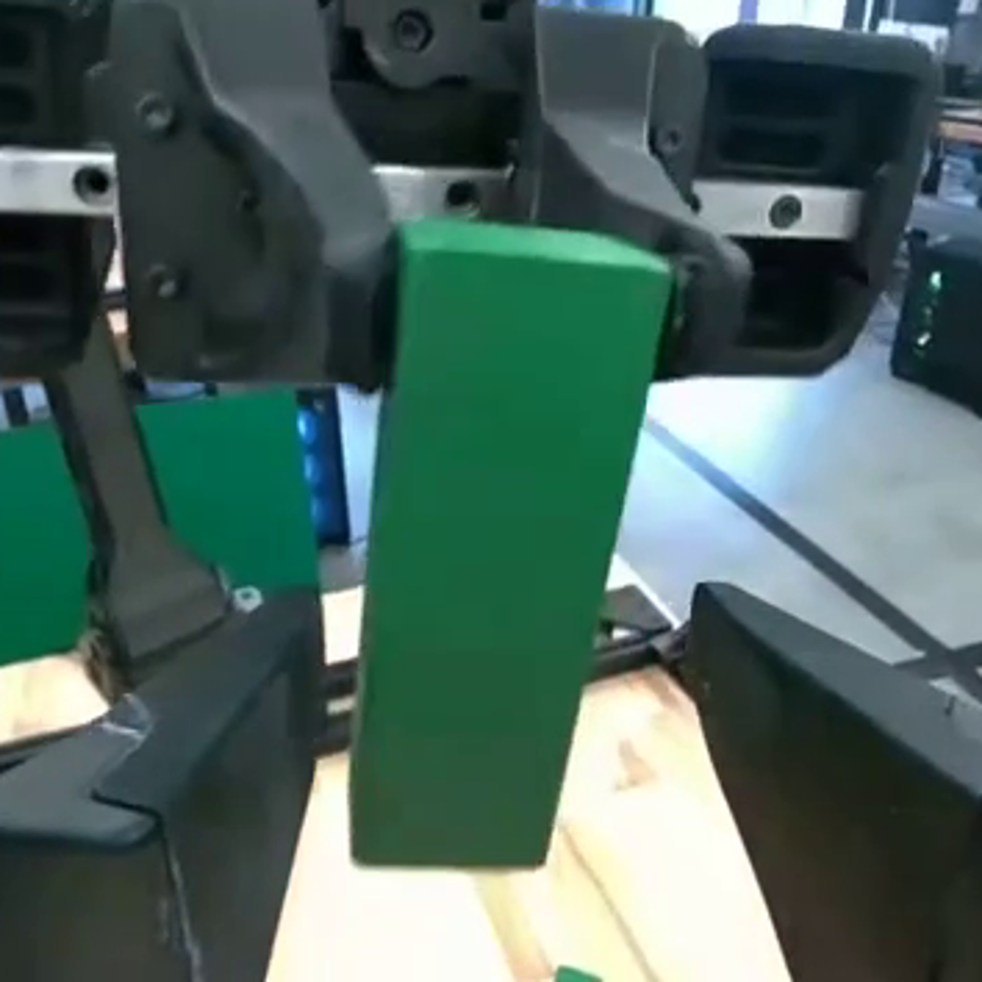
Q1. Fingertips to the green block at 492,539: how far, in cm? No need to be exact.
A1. Around 2 cm to the green block at 492,539.

